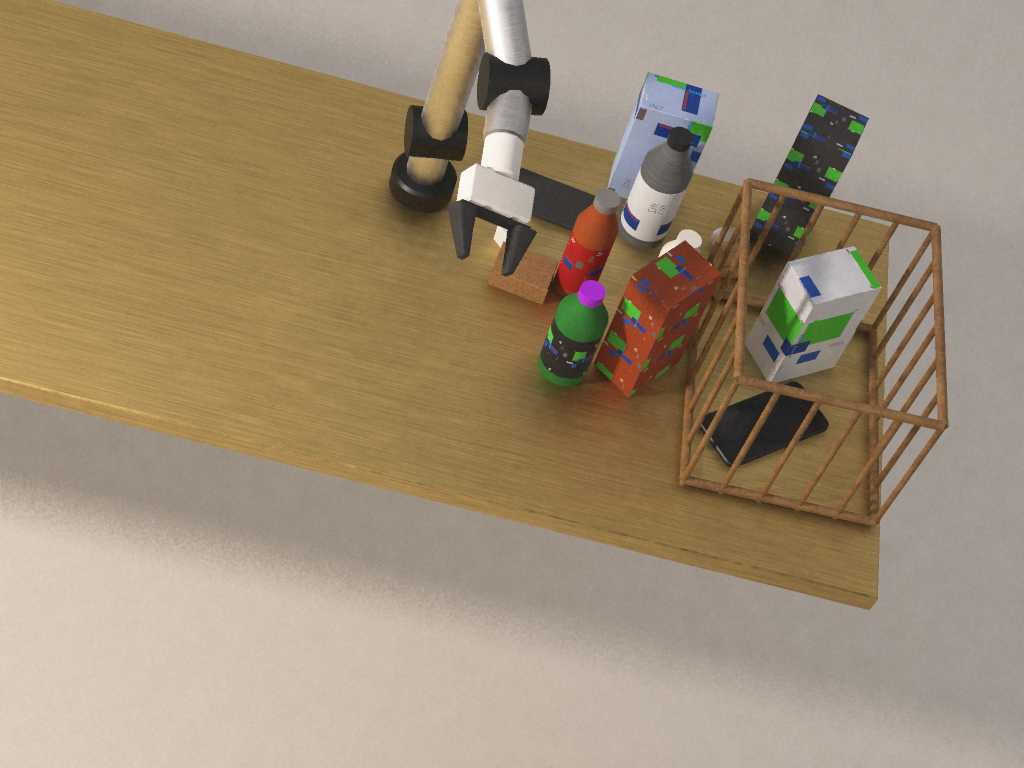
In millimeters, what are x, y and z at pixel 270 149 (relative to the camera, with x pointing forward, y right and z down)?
(2381, -306, -297)

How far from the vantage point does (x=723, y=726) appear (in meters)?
2.98

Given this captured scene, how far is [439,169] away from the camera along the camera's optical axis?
2338mm

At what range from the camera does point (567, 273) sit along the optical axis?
2.31 m

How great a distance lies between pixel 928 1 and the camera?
4160mm

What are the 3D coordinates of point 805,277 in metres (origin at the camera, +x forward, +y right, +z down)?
(2.229, 0.348, -0.126)

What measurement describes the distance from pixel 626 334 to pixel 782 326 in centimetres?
20.3

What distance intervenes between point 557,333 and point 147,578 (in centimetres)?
100.3

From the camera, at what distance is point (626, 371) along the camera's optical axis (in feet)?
7.39

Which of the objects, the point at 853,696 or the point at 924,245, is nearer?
the point at 924,245

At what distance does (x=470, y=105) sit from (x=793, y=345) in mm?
1530

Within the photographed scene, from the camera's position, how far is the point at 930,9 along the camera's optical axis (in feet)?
13.60

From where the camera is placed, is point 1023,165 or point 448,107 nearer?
point 448,107

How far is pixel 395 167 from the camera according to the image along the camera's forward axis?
2364 mm

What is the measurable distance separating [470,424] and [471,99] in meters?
1.59

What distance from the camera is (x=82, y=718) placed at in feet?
9.03

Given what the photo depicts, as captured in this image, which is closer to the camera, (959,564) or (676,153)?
(676,153)
